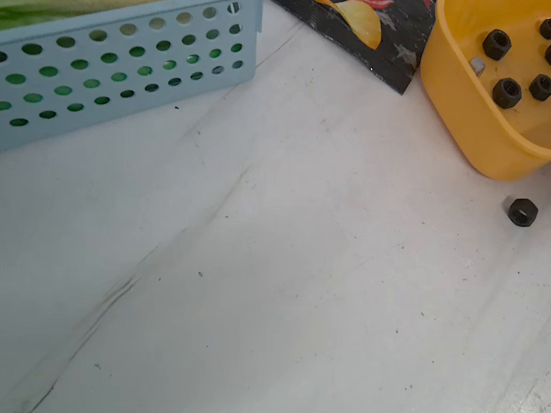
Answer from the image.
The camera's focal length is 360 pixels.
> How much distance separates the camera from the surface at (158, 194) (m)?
0.269 m
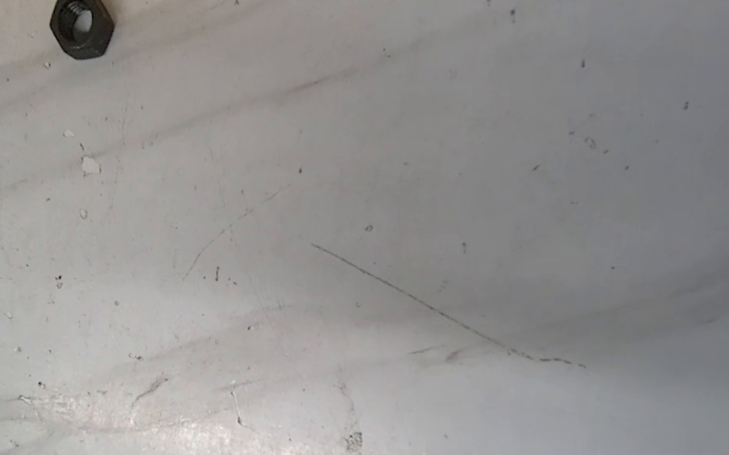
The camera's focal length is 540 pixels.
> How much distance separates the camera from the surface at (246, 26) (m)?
0.208 m
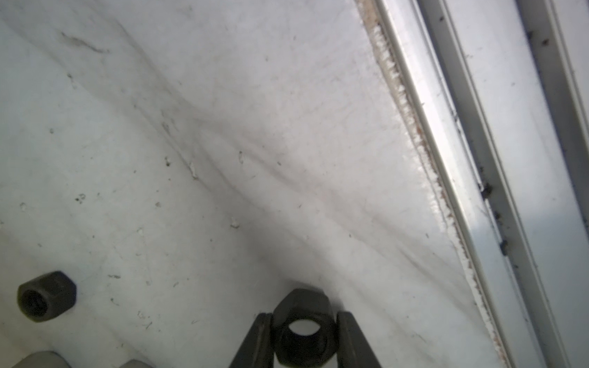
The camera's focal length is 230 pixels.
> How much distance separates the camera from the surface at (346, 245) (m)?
0.092 m
